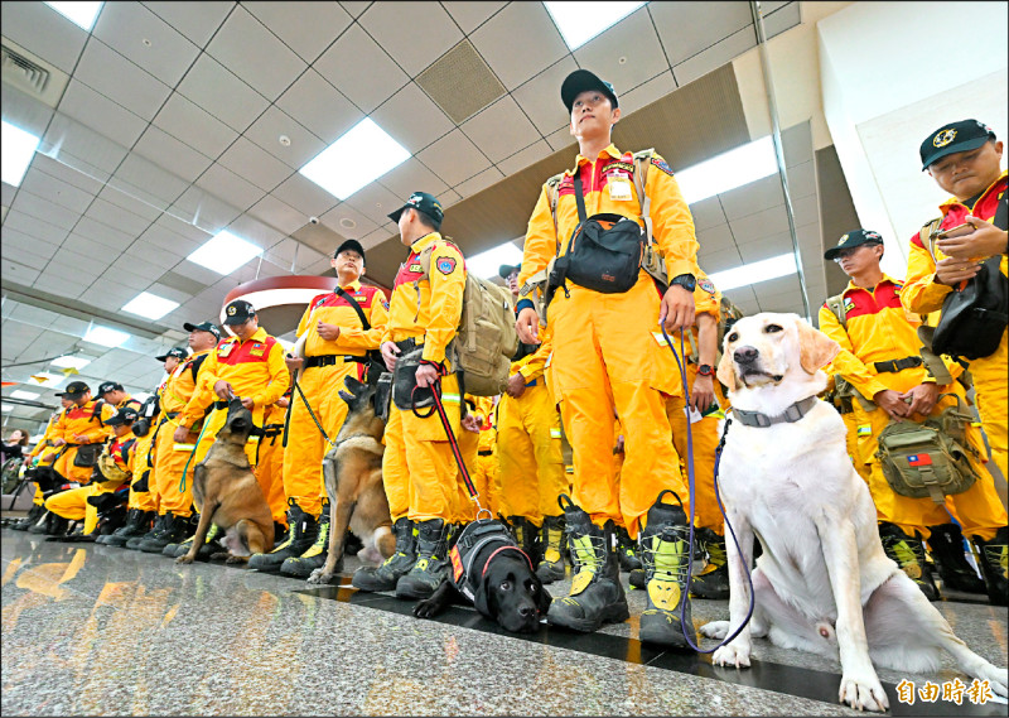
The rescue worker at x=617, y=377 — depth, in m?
1.423 metres
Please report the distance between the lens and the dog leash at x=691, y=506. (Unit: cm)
124.9 centimetres
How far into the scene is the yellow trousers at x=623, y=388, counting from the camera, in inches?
55.7 inches
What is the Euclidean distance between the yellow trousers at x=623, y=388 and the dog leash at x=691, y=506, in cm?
34.7 centimetres
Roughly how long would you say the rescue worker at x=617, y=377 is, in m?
1.601 metres
